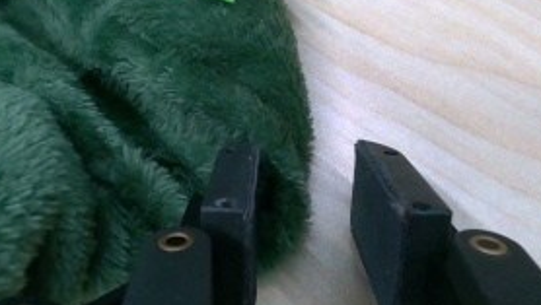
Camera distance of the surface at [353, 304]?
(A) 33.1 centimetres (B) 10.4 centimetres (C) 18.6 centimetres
(B)
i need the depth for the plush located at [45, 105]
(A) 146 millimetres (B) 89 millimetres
(B)
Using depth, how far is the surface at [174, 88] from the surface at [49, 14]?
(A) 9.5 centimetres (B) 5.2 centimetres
(B)
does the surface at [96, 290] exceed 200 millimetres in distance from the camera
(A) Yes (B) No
(B)
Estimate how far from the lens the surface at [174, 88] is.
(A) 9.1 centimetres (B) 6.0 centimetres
(A)
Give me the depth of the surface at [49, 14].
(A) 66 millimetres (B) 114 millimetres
(B)
